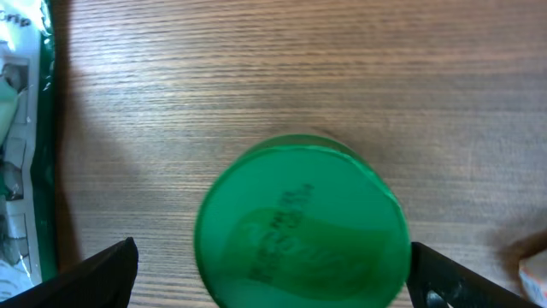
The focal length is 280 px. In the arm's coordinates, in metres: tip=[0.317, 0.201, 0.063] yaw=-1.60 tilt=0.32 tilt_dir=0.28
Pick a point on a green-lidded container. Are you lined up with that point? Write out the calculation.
Green-lidded container: at (302, 242)
Where the gripper would land: (270, 255)
Error right in the image ≈ 0.012 m
Error up in the image ≈ 0.009 m
Image right, in the arm's axes = (cos(yaw), sin(yaw)) = (cos(-1.60), sin(-1.60)) = (-0.029, -1.000)
Image up, in the arm's axes = (-sin(yaw), cos(yaw)) = (1.000, -0.029)
Move = error right × image right + error up × image up = 0.012 × (-0.029, -1.000) + 0.009 × (1.000, -0.029) = (0.009, -0.012) m
New position = tip + move = (0.317, 0.201) + (0.009, -0.012) = (0.326, 0.189) m
Length of the move = √(0.009² + (-0.012)²) = 0.015 m
Lined up (within 0.02 m)? 0.015 < 0.02, so yes
